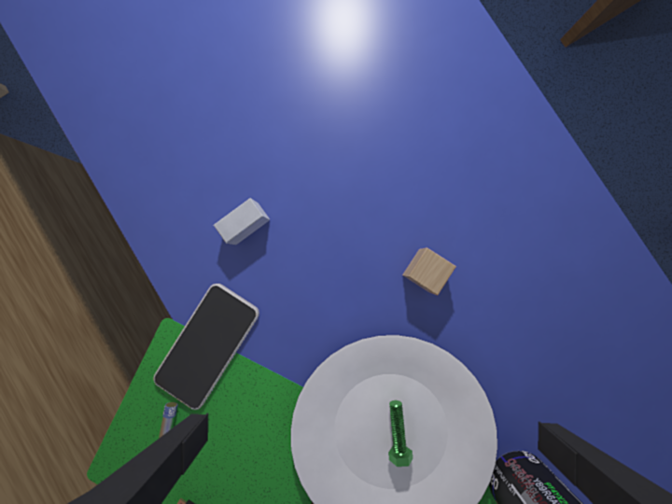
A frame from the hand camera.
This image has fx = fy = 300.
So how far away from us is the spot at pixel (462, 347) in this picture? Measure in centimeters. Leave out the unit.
38.0

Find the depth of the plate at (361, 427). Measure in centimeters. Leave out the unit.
37.6

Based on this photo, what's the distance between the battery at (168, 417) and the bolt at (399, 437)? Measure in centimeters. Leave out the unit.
28.3

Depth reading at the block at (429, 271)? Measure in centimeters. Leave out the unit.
34.5

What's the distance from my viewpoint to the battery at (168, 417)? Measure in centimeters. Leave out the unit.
37.6

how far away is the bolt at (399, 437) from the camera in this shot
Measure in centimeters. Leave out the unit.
35.5

